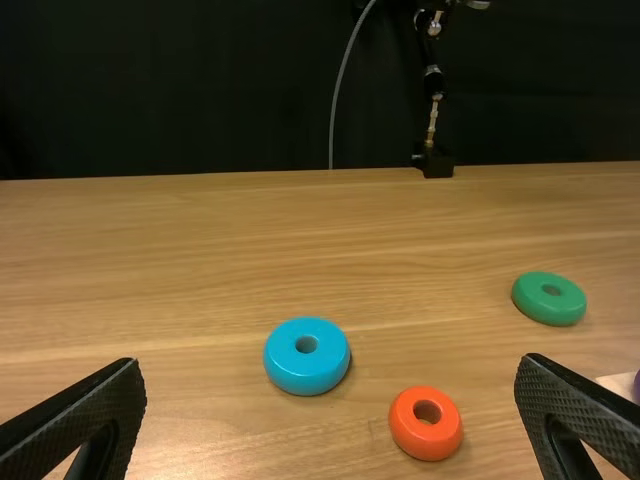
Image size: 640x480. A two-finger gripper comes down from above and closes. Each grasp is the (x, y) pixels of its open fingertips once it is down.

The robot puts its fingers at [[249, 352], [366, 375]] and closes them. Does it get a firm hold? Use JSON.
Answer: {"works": true}

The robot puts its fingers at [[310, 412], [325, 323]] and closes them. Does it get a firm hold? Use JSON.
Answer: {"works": true}

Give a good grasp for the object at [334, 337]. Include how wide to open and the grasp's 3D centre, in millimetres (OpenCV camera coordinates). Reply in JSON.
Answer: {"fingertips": [[250, 361], [362, 361]], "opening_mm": 81, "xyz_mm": [-12, 89, 281]}

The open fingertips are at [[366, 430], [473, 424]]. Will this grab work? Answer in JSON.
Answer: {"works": true}

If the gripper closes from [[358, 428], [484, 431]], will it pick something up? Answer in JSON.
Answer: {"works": true}

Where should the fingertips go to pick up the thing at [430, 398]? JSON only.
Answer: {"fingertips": [[372, 410], [478, 453]]}

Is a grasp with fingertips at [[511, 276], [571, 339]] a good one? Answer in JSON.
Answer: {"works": true}

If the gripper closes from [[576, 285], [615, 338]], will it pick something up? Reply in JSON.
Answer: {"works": false, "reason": "misses"}

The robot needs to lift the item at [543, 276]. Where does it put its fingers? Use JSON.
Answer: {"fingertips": [[500, 286], [596, 323]]}

